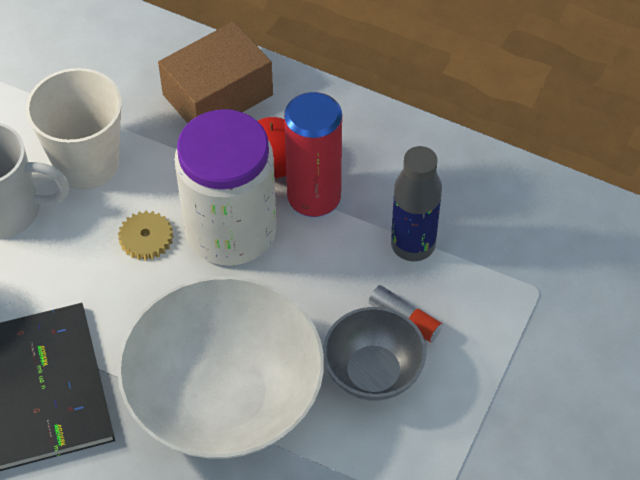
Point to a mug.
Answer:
[22, 185]

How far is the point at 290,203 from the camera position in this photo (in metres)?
1.427

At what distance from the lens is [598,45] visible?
2761 millimetres

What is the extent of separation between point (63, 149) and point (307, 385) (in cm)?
32.7

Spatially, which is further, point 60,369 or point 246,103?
point 246,103

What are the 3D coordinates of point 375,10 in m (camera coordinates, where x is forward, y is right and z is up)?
(2.813, 0.107, 0.443)

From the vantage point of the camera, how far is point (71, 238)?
141.4cm

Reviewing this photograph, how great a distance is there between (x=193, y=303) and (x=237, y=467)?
156 mm

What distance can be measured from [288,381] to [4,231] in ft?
1.054

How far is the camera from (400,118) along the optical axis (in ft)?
4.913

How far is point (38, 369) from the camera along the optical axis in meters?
1.321

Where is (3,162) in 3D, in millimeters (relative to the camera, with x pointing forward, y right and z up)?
(1431, -311, 76)

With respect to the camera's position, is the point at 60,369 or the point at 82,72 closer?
the point at 60,369

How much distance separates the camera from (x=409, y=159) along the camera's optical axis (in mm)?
1299

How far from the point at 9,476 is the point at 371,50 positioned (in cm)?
162.7

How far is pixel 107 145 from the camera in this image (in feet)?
4.574

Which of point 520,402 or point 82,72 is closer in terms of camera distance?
point 520,402

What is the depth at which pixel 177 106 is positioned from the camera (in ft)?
4.898

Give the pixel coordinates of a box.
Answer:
[216, 74]
